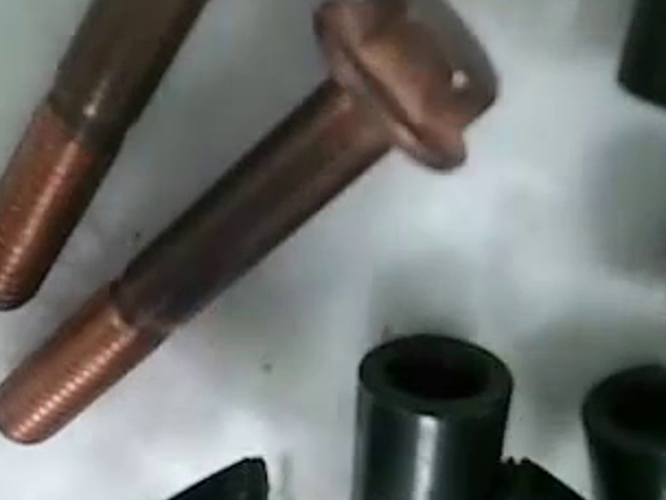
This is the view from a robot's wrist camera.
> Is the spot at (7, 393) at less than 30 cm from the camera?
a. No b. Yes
b
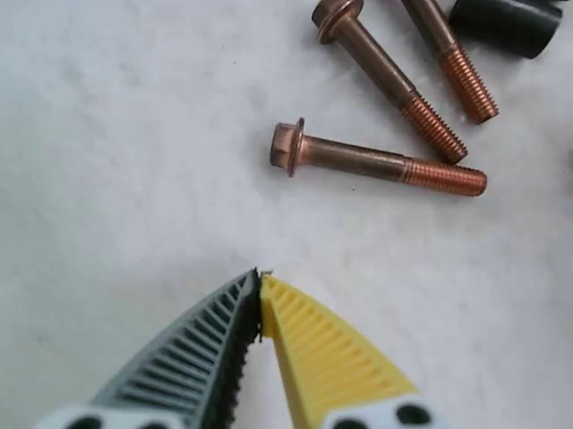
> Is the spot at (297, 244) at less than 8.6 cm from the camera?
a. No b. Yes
a
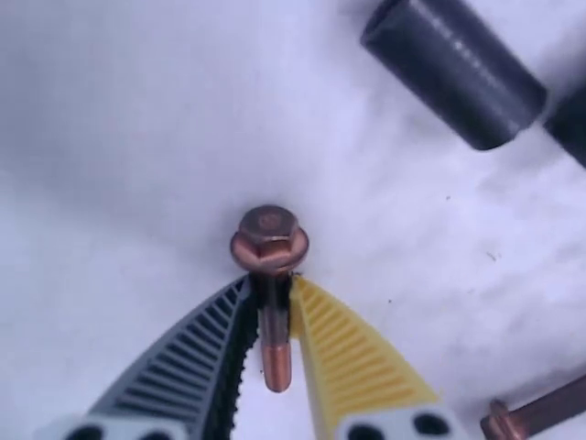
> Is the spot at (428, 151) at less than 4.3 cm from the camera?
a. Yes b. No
b
